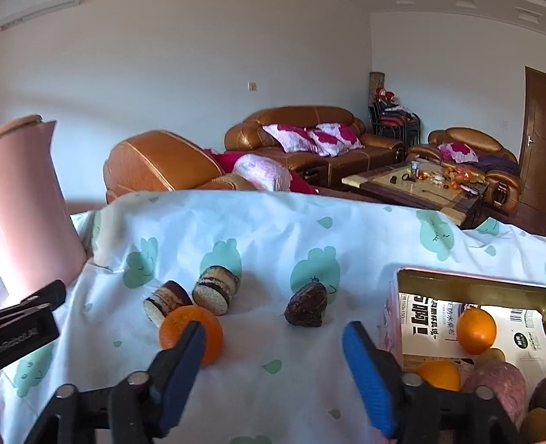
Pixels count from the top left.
**Question:** How far into the scene is the point at 270,383, counting from the camera? Use metres.
**Answer:** 0.15 metres.

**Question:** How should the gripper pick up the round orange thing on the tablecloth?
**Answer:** Gently, around its sides.

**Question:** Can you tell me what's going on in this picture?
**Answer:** A robot gripper is reaching over a table with a patterned white cloth, where a few small objects sit near an open box of round items, with brown leather sofas in the room behind.

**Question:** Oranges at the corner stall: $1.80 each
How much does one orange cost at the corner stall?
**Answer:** One orange costs $1.80.

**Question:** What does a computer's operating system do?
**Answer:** It manages the computer's hardware and lets other programs run.

